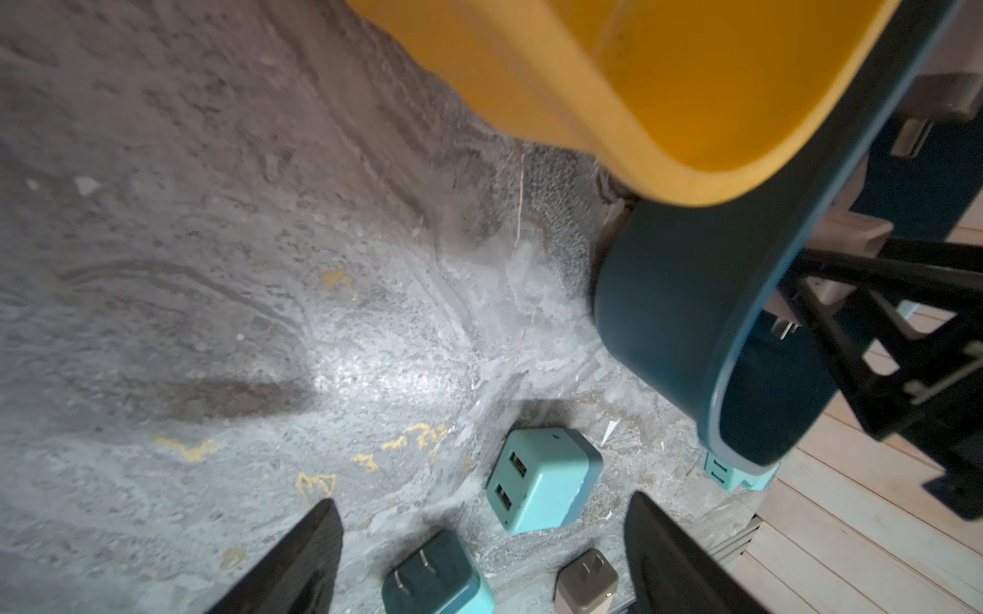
In the camera view, which horizontal direction from the blue box at (548, 467) is the gripper in?
A) right B) left
B)
What direction should the gripper shift laterally to get closer to the yellow bin at (691, 90)?
A) left B) right
B)
If someone slid the blue box at (548, 467) over to the yellow bin at (691, 90), would it travel up or down in the frame?
A) down B) up
B)
Tell me whether the yellow bin at (691, 90) has to head closer to the camera or farther from the camera to reach the blue box at (548, 467).
A) closer B) farther
B)
